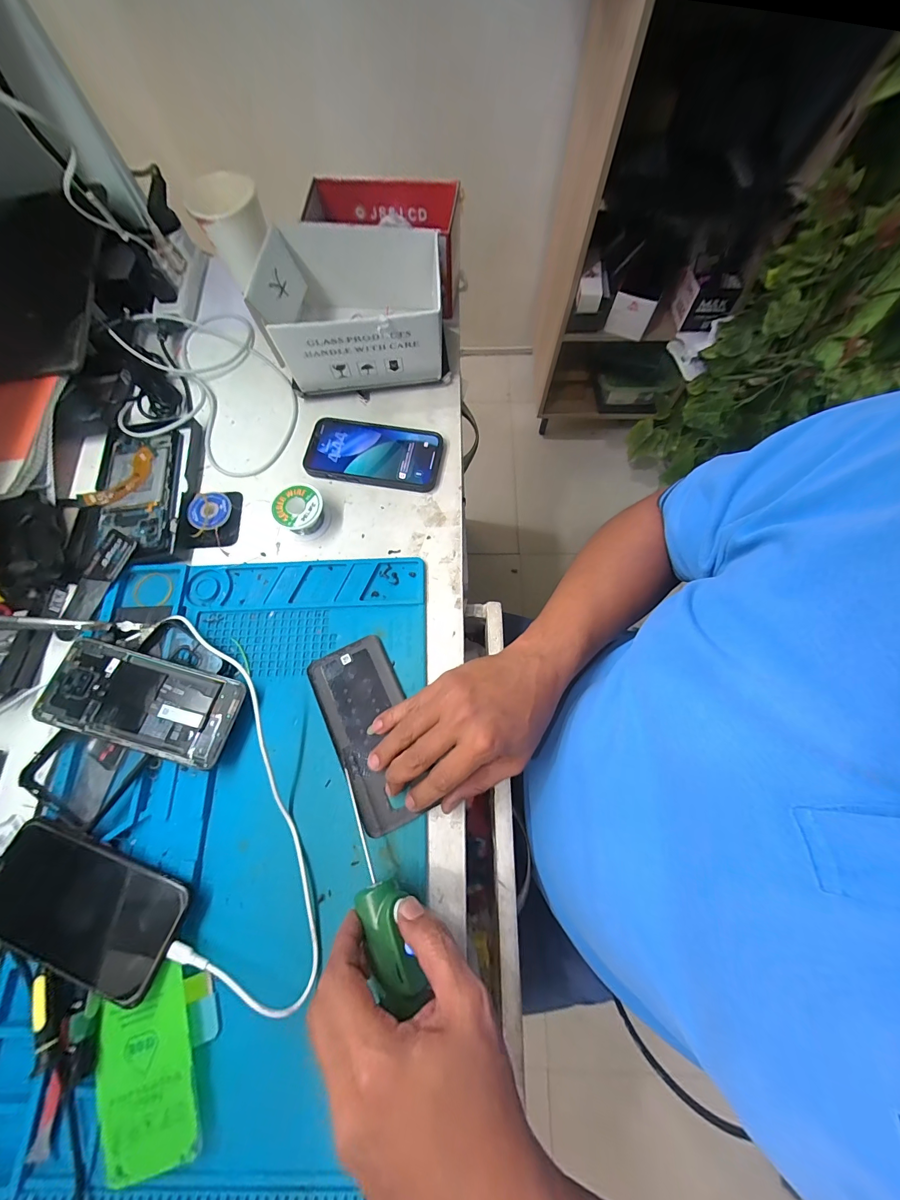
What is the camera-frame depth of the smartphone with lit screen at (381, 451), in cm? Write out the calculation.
Edge pixels: (308, 445), (441, 464)
Real size across the view ≈ 15.2 cm
Apparent size = √((441 − 308)² + (464 − 445)²) = 134 px
Focal length ≈ 380 px
Depth = focal length × real size ÷ apparent size = 380 × 15.2 ÷ 134 = 43.1 cm
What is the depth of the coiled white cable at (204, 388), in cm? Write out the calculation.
Edge pixels: (118, 414), (299, 414)
Real size across the view ≈ 22.0 cm
Apparent size = 299 − 118 = 181 px
Depth = focal length × real size ÷ apparent size = 380 × 22.0 ÷ 181 = 46.2 cm
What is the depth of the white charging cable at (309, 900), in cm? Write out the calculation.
Edge pixels: (219, 648), (249, 1010)
Real size across the view ≈ 30.7 cm
Apparent size = √((249 − 219)² + (1010 − 648)²) = 363 px
Depth = focal length × real size ÷ apparent size = 380 × 30.7 ÷ 363 = 32.1 cm
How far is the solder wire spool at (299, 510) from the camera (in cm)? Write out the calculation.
Edge pixels: (271, 510), (326, 510)
Real size across the view ≈ 5.9 cm
Apparent size = 326 − 271 = 55 px
Depth = focal length × real size ÷ apparent size = 380 × 5.9 ÷ 55 = 40.8 cm
